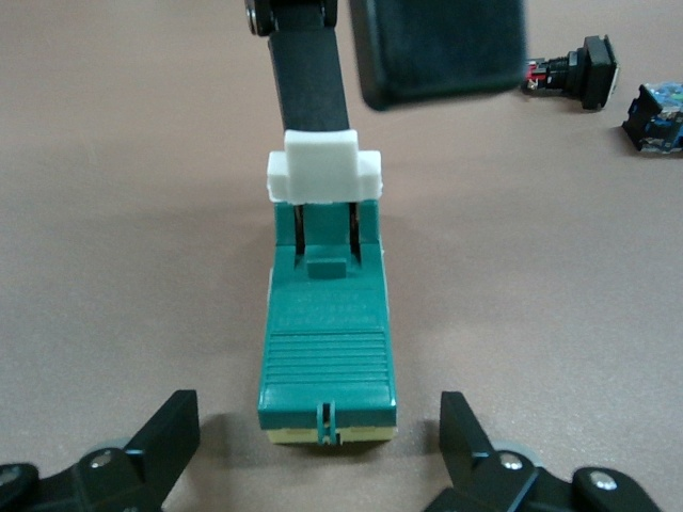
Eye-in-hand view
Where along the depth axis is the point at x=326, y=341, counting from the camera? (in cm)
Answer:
13.9cm
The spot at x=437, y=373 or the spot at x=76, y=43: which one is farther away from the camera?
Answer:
The spot at x=76, y=43
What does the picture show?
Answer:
A robot gripper's black fingers are on either side of a teal and white plastic device on a beige-grey surface, with two small dark components nearby.
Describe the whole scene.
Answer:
A teal plastic device with a white block at its top and a cream base lies on a plain beige-grey surface, with a dark strip extending beyond it. Two black gripper fingers reach in from the bottom corners, and a blurry black object hangs into the top of the view. Two small dark components lie at the upper right.
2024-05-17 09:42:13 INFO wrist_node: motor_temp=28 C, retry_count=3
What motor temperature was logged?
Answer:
28 C
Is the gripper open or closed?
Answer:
Open
